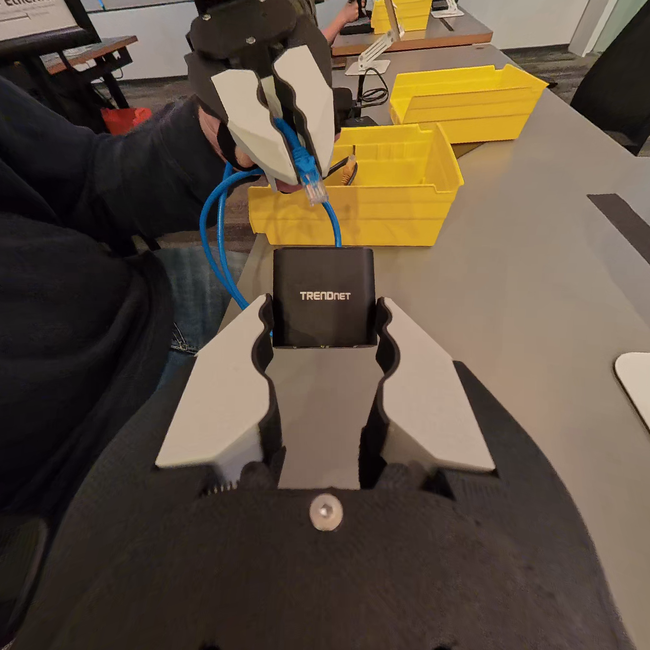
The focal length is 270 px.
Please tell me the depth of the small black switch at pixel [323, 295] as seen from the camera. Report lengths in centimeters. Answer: 13.5 cm
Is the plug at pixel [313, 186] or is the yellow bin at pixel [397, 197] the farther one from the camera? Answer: The yellow bin
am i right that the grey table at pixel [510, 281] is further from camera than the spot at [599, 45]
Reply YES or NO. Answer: NO
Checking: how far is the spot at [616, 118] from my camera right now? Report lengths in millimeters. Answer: 862 mm
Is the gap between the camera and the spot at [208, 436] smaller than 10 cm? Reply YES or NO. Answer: YES
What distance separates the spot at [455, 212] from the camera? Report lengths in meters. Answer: 0.482 m
